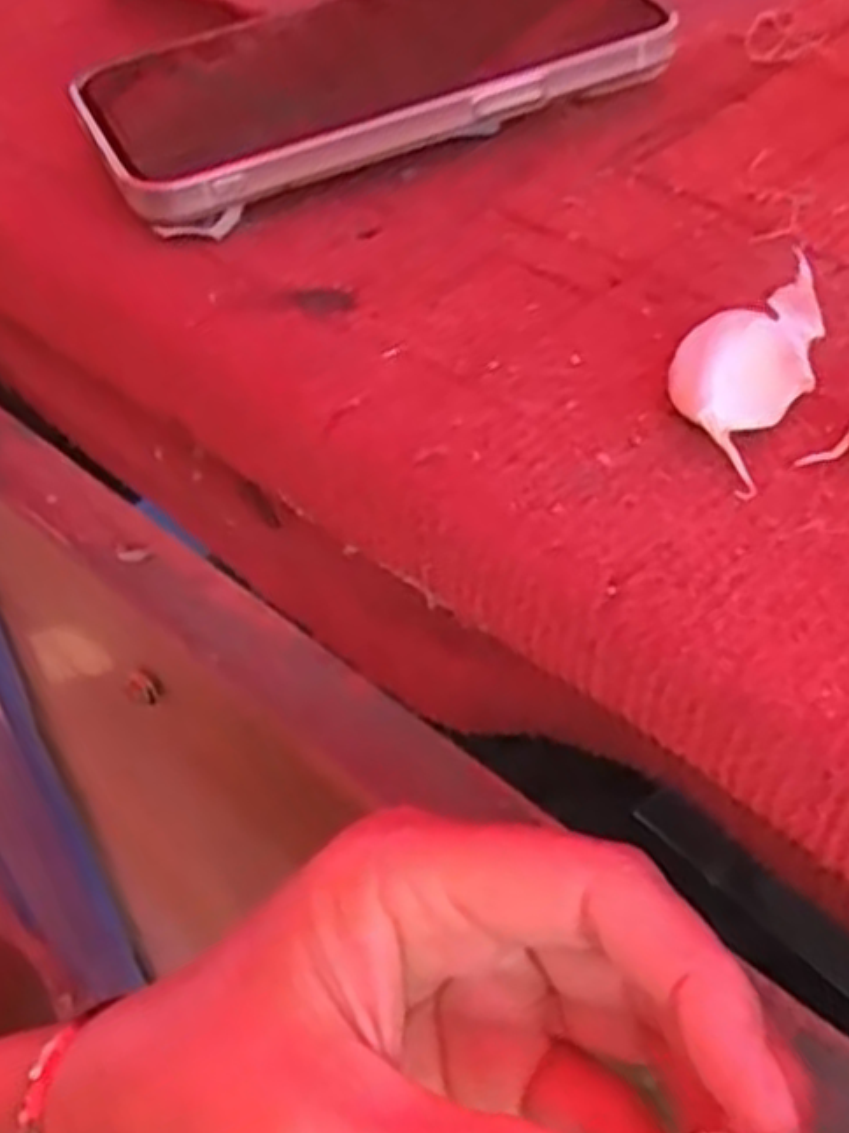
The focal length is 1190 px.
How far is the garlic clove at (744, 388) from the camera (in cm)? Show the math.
Edge pixels: (667, 397), (813, 275)
Physical size ≈ 3.5 cm
Size in pixels = √((813 − 667)² + (397 − 275)²) = 190 px
Distance = focal length × physical size ÷ size in pixels = 1190 × 3.5 ÷ 190 = 21.9 cm
